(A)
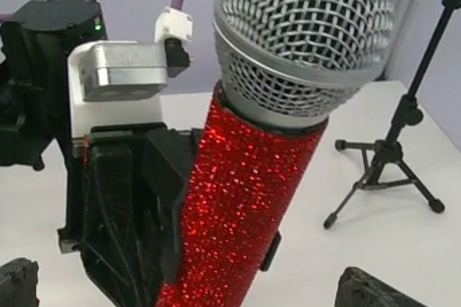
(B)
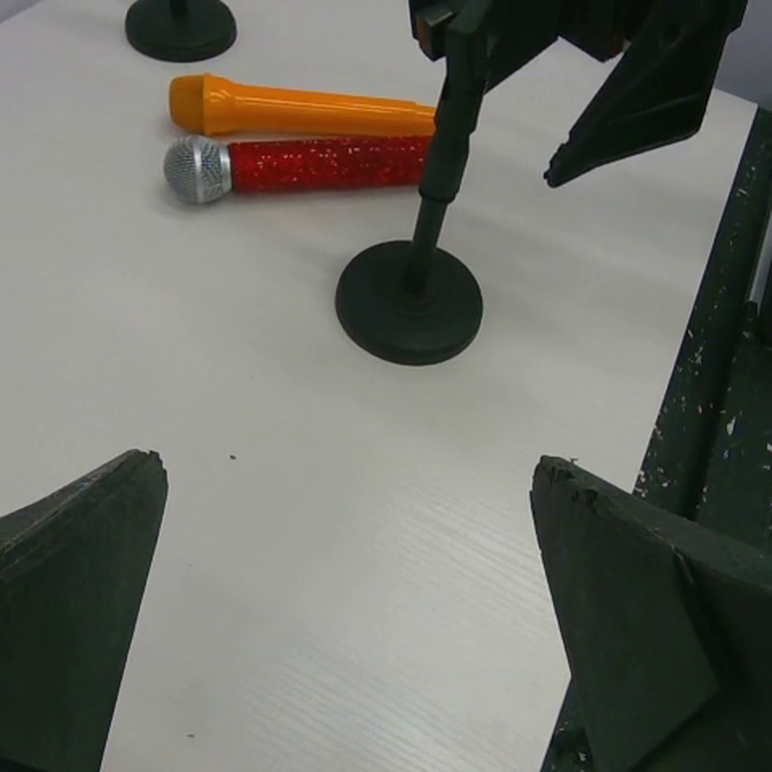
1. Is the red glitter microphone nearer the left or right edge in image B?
left
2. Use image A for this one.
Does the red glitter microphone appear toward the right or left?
right
